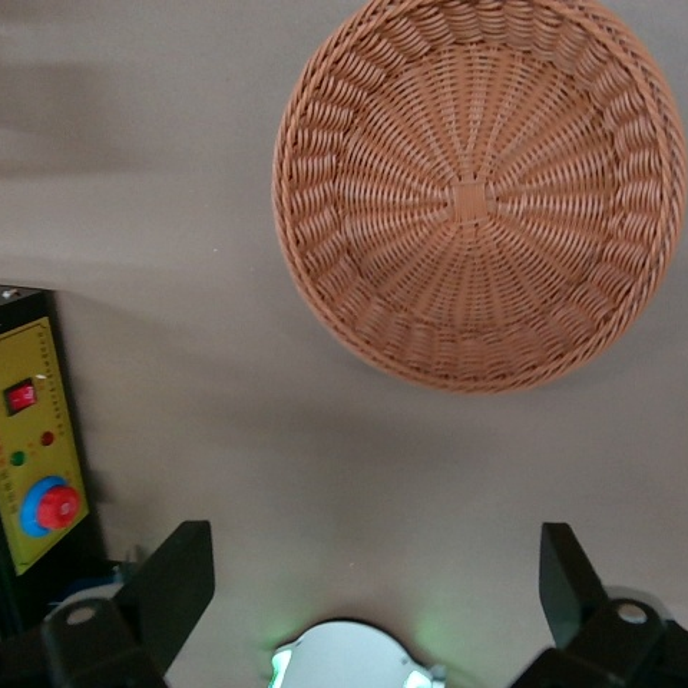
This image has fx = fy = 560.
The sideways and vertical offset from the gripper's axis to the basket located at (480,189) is 5.9 centimetres to the right and 13.1 centimetres up.
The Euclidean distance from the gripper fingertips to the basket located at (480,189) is 32.8 centimetres.
